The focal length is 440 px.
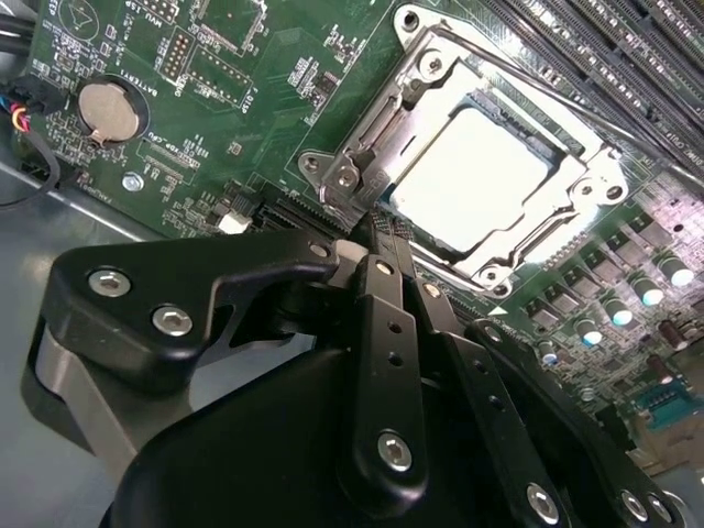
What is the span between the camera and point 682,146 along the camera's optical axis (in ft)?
0.470

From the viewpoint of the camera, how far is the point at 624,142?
0.145 meters

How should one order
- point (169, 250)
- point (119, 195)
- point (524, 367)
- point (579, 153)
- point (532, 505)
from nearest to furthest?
point (532, 505)
point (169, 250)
point (524, 367)
point (579, 153)
point (119, 195)

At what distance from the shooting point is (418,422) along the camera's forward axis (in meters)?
0.070

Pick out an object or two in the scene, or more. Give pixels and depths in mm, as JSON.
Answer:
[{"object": "cpu cover", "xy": [435, 83], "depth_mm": 134}, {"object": "seated cpu", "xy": [468, 177], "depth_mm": 147}]

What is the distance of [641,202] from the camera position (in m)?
0.157

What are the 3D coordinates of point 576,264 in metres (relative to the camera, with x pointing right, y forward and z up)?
(0.091, 0.174, -0.001)

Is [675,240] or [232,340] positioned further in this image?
[675,240]

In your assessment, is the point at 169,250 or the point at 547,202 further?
the point at 547,202

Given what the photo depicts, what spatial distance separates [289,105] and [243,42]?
2.3 centimetres

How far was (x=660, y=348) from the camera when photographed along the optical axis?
19.6 cm

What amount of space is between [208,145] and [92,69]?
4.3cm

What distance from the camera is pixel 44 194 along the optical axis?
0.528 feet

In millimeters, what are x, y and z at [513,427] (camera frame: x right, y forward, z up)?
(30, 79, -30)

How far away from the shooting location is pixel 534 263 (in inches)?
6.88

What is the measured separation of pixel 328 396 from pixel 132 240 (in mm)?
131

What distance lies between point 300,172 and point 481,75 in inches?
2.69

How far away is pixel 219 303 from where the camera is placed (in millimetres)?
85
